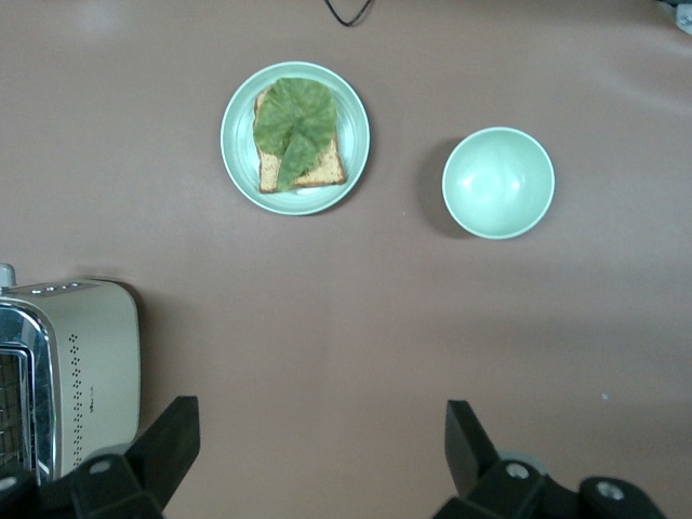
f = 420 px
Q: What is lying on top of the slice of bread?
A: A green leaf
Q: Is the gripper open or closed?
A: It is open.
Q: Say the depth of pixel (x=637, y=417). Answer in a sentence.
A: It's about 0.576 meters away.
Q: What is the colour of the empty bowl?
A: The bowl is mint green.
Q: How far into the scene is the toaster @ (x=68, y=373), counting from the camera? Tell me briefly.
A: Somewhere near 0.459 meters.
